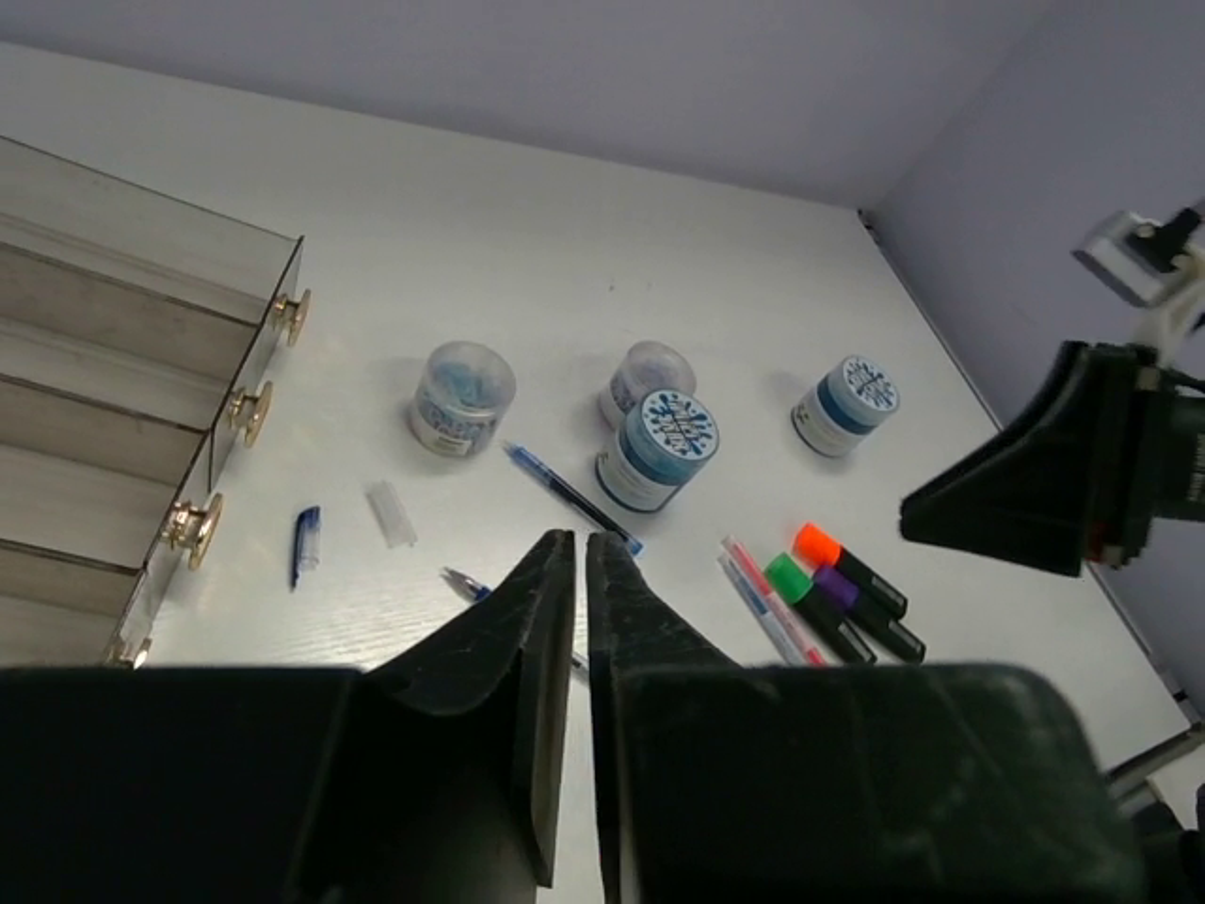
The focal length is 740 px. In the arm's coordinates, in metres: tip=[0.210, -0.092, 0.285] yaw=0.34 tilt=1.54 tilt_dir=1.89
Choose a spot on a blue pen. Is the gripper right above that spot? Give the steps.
Blue pen: pixel (462, 588)
Spot straight below the gripper: (356, 820)
Gap right in the picture ≈ 0.037 m
Gap up in the picture ≈ 0.131 m
Picture right, in the arm's axes = (cos(yaw), sin(yaw)) = (cos(0.34), sin(0.34)) = (0.943, 0.333)
Picture up, in the arm's axes = (-sin(yaw), cos(yaw)) = (-0.333, 0.943)
Move = gap right × picture right + gap up × picture up = 0.037 × (0.943, 0.333) + 0.131 × (-0.333, 0.943) = (-0.009, 0.136) m
Goal = tip + move = (0.210, -0.092) + (-0.009, 0.136) = (0.201, 0.044) m
Length of the move = √((-0.009)² + 0.136²) = 0.136 m
Lined up (within 0.02 m)? 0.136 ≥ 0.02, so no
